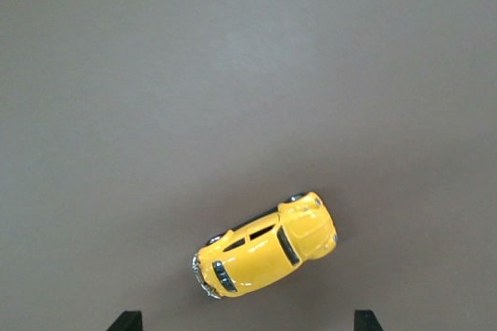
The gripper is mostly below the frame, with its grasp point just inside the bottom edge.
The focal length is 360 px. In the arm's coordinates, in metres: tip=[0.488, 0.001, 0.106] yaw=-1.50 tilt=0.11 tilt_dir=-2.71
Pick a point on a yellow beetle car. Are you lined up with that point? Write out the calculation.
Yellow beetle car: pixel (261, 250)
Going straight down, the gripper lands at: (252, 248)
Error right in the picture ~ 0.007 m
Error up in the picture ~ -0.001 m
Picture right, in the arm's axes = (cos(yaw), sin(yaw)) = (cos(-1.50), sin(-1.50)) = (0.071, -0.997)
Picture up, in the arm's axes = (-sin(yaw), cos(yaw)) = (0.997, 0.071)
Move = error right * picture right + error up * picture up = 0.007 * (0.071, -0.997) + (-0.001) * (0.997, 0.071) = (-0.001, -0.007) m
Goal = tip + move = (0.488, 0.001) + (-0.001, -0.007) = (0.487, -0.006) m
Distance to move = sqrt((-0.001)**2 + (-0.007)**2) = 0.007 m
Lined up (within 0.02 m)? 0.007 < 0.02, so yes
